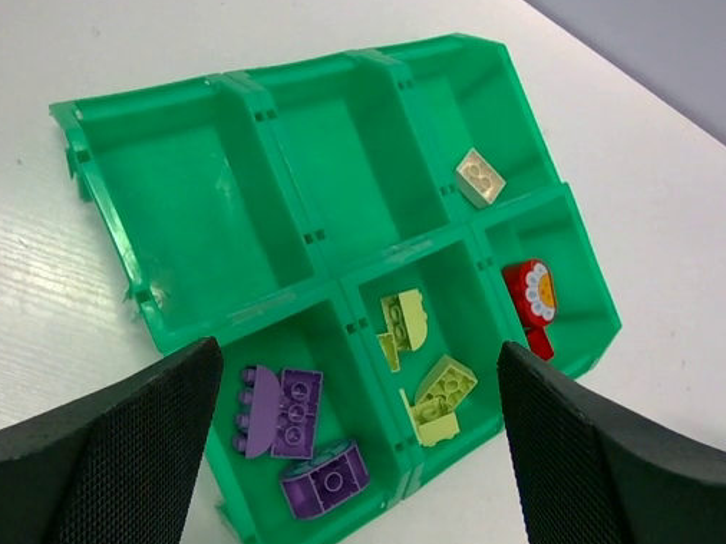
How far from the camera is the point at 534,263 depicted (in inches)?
20.29

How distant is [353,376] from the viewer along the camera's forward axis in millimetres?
388

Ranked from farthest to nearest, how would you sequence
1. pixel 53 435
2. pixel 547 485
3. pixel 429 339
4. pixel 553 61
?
pixel 553 61, pixel 429 339, pixel 547 485, pixel 53 435

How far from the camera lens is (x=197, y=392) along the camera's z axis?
13.4cm

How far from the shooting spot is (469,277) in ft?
1.444

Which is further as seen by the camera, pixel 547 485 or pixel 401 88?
pixel 401 88

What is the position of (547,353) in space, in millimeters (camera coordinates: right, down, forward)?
(173, 77, 519)

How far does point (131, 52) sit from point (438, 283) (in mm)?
303

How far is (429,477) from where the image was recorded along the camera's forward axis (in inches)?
17.09

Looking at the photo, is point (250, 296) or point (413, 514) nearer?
point (250, 296)

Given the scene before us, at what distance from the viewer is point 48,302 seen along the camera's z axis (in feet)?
1.250

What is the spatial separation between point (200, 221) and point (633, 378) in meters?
0.475

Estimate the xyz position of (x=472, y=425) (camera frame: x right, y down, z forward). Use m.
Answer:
(0.090, 0.126, 0.457)

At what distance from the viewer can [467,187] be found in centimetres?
52.7

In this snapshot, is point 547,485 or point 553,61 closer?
point 547,485

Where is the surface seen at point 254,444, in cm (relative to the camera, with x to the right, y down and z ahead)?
(-7.4, 11.9, 38.6)

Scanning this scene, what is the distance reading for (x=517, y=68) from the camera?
0.605 meters

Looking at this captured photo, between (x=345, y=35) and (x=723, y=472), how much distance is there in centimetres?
51.6

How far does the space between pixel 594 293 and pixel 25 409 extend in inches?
17.78

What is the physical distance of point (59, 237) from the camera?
391mm

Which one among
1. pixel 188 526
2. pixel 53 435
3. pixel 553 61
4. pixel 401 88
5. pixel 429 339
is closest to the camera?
pixel 53 435

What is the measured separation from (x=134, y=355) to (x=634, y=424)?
14.57 inches

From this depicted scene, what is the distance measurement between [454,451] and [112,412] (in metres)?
0.382
